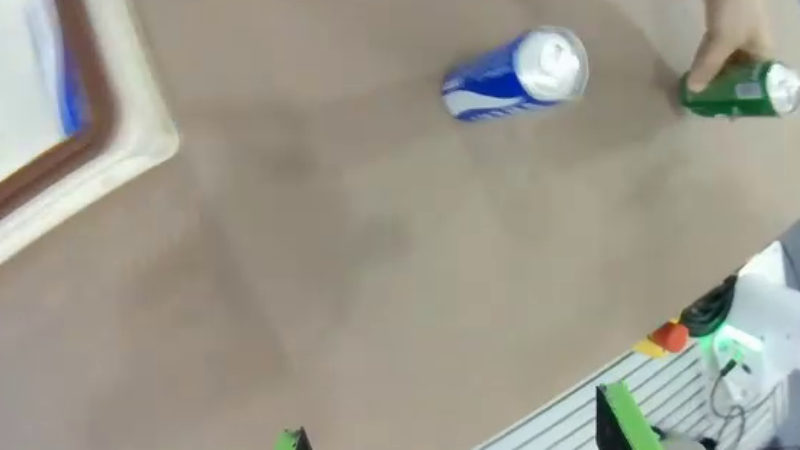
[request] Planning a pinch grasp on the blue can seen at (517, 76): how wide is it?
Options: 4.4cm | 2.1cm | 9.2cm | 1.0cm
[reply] 4.4cm
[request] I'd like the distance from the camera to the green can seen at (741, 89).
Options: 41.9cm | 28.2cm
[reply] 41.9cm
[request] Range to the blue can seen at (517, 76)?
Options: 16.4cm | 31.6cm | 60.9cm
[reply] 31.6cm
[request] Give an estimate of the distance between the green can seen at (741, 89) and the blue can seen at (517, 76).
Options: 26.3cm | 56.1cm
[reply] 26.3cm
